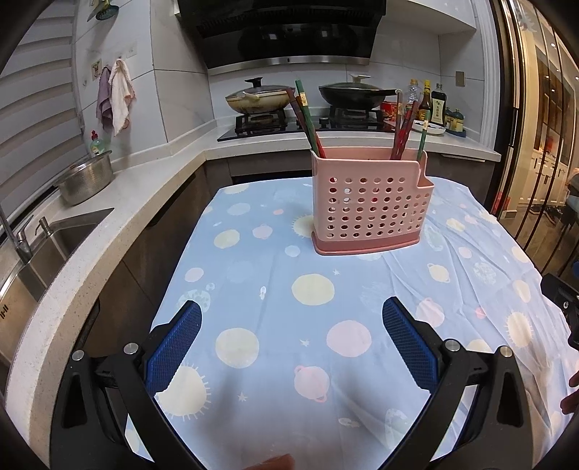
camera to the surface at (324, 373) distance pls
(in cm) Around 19.1 centimetres.
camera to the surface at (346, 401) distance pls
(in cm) Around 16.4 centimetres.
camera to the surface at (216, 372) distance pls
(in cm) Around 19.5 centimetres.
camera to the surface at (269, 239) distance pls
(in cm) Around 36.9 centimetres.
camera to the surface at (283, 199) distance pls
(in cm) Around 47.2 centimetres.
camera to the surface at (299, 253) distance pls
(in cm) Around 33.7 centimetres.
